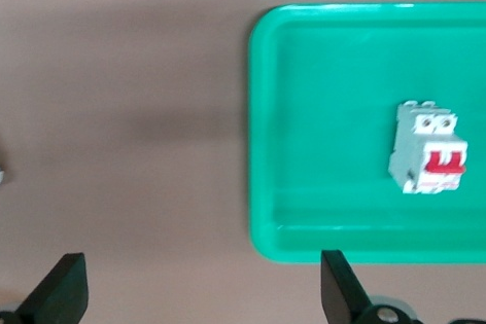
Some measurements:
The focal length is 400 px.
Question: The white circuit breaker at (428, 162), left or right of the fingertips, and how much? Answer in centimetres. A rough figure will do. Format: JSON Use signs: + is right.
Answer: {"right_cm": 18}

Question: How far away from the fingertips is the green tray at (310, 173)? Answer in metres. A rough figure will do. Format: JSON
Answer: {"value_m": 0.27}

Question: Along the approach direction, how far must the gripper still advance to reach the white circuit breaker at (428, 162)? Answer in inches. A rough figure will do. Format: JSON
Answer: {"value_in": 7}

